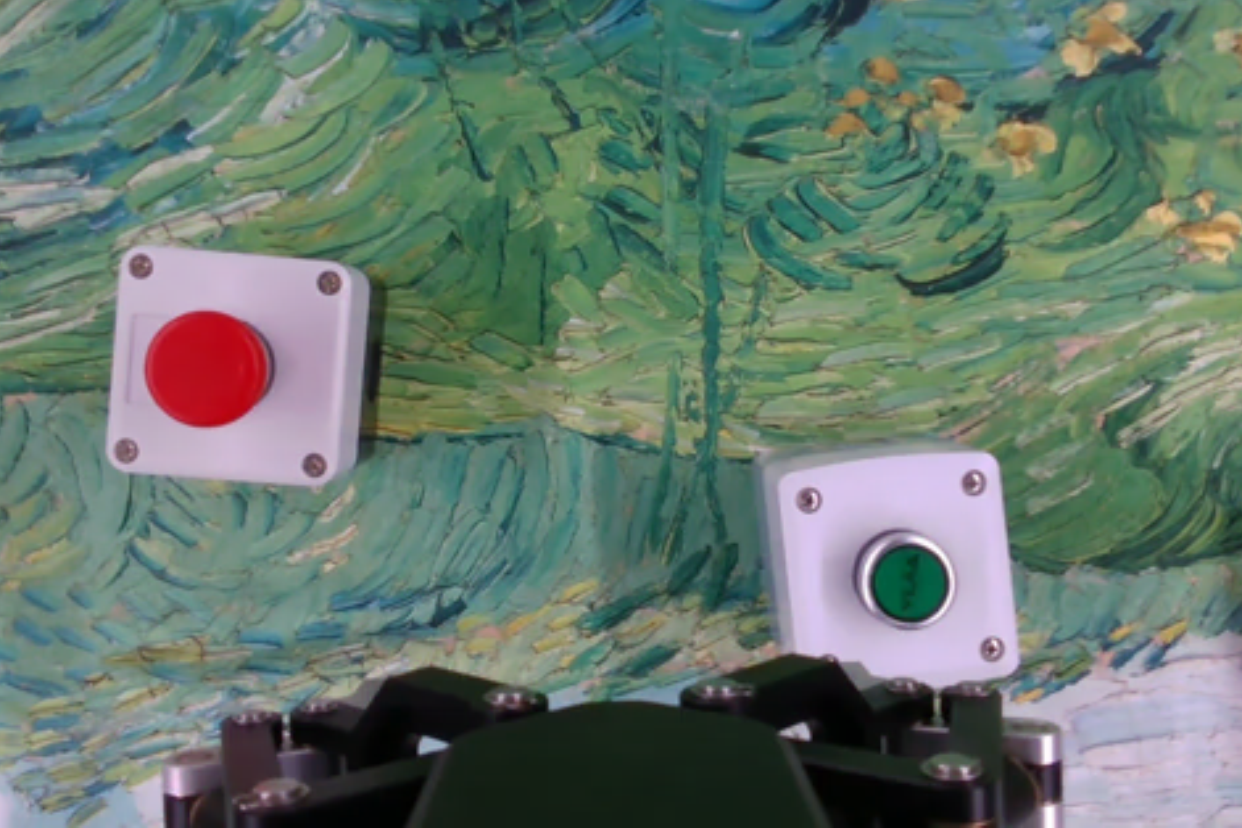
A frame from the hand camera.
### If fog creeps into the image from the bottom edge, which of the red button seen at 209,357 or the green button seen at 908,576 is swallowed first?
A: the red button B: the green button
B

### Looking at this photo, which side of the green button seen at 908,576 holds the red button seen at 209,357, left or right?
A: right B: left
B

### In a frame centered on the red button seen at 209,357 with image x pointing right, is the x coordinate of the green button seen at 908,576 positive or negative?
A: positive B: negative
A

